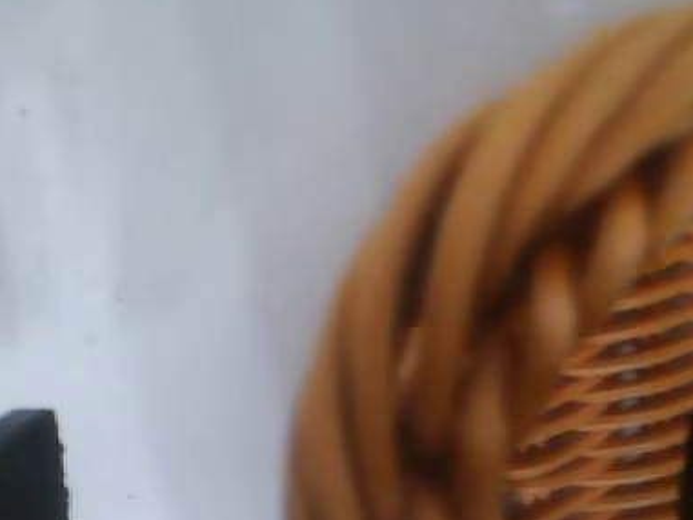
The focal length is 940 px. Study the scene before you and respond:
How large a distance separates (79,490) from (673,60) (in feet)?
0.381

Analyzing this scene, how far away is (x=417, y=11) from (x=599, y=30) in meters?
0.032

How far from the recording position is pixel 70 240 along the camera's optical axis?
0.153 metres

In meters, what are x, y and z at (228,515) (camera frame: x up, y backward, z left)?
(-0.046, -0.171, 0.021)

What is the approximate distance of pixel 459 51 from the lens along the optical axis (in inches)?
6.17

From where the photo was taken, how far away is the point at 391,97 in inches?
6.17

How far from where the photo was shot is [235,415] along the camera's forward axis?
0.545ft

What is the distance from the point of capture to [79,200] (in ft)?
0.497

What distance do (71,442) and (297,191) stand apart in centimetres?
5.9

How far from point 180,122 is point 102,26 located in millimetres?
18

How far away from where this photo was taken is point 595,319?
0.513 feet

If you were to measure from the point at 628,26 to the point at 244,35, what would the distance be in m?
0.065

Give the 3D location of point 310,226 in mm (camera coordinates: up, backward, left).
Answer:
(6, -160, 6)

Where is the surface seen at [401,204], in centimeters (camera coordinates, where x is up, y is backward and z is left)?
(1.0, -16.1, -0.9)

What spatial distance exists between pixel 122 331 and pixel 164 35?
0.049 metres

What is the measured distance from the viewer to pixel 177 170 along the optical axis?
0.153 meters

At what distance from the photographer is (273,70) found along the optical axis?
15.2 centimetres

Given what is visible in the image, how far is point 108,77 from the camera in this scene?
0.484ft
